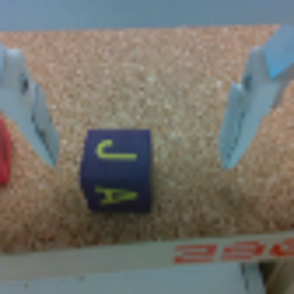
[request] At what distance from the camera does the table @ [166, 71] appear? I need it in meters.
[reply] Its depth is about 0.277 meters.
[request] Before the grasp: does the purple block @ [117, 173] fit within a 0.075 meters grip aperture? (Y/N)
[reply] Y
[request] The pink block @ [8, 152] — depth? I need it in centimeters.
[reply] That's 22.1 centimeters.
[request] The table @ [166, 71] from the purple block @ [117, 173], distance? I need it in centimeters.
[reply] 12.6 centimeters
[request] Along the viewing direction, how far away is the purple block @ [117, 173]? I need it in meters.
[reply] I'd estimate 0.174 meters.
